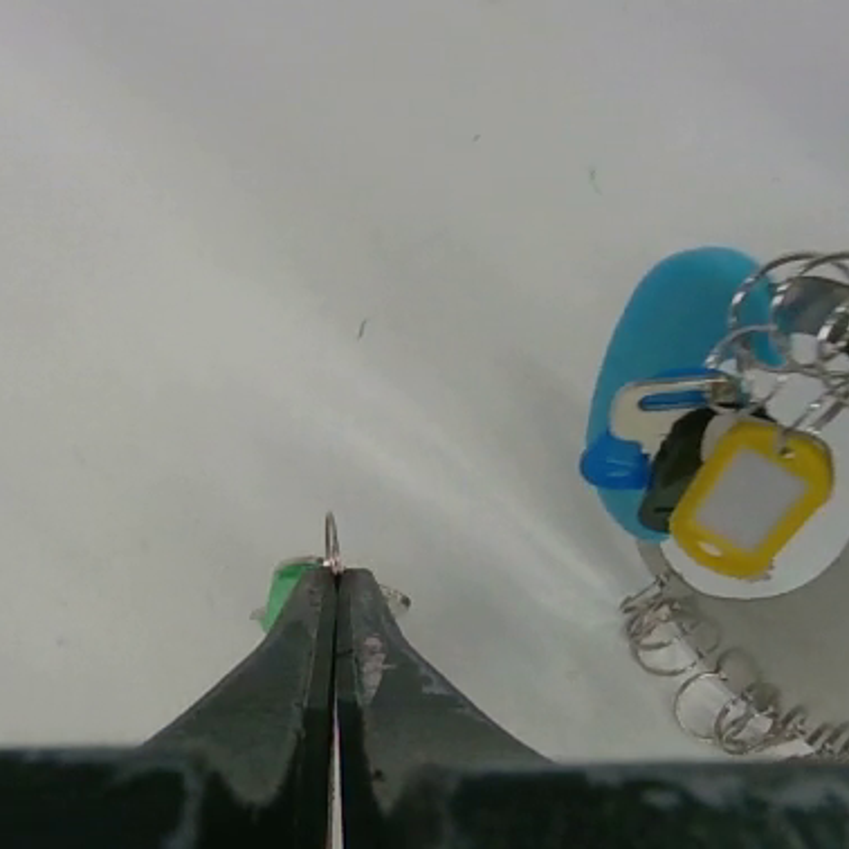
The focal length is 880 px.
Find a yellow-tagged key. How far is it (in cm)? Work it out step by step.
Position in the image: (764, 481)
Endpoints: (709, 458), (796, 533)
Size in pixels = sqrt((796 - 709)^2 + (533 - 458)^2) = 115 px
Actual size: about 2.2 cm
Depth = focal length * actual size / size in pixels = 880 * 2.2 / 115 = 16.8 cm
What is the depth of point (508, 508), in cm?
31.7
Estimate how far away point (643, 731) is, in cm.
27.7
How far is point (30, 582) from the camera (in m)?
0.306
